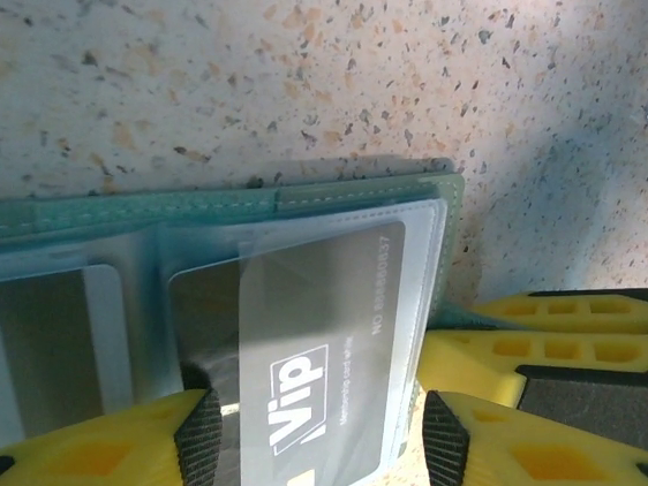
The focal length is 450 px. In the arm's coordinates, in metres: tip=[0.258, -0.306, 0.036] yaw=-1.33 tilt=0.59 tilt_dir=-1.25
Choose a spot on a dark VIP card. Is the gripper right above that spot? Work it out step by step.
Dark VIP card: at (301, 376)
Spot straight below the gripper: (289, 375)
Error right in the image ≈ 0.003 m
Error up in the image ≈ -0.001 m
Image right, in the arm's axes = (cos(yaw), sin(yaw)) = (cos(-1.33), sin(-1.33)) = (0.238, -0.971)
Image up, in the arm's axes = (-sin(yaw), cos(yaw)) = (0.971, 0.238)
Move = error right · image right + error up · image up = 0.003 · (0.238, -0.971) + (-0.001) · (0.971, 0.238) = (0.000, -0.003) m
Target = tip + move = (0.258, -0.306) + (0.000, -0.003) = (0.258, -0.309) m
Length of the move = √(0.000² + (-0.003)²) = 0.003 m
Lined up (within 0.02 m)? 0.003 < 0.02, so yes
